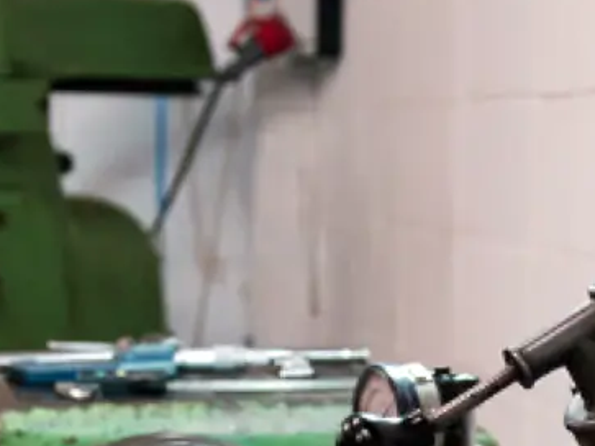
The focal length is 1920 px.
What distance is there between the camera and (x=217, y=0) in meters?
3.84

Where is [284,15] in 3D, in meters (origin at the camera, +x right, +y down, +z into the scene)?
(-0.03, -0.36, 3.39)

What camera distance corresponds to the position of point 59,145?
388 centimetres

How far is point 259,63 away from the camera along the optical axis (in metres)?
3.52

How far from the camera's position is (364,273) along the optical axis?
3106 millimetres

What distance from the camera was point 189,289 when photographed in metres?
3.94

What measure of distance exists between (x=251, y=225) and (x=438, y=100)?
106 centimetres

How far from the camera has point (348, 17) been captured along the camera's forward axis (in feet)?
10.5

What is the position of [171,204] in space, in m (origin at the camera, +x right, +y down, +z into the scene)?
(-0.26, -0.04, 3.84)

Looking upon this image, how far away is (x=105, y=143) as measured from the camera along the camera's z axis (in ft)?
12.8

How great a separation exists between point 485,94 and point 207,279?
1451mm

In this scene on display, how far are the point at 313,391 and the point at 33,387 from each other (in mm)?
233

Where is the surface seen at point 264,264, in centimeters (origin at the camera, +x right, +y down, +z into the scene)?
(-7, 8, 366)

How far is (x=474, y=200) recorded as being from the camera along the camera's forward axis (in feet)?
8.50

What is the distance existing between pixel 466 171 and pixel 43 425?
1.32 m

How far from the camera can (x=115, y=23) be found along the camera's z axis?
3.06 m

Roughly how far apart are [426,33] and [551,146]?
0.51 m
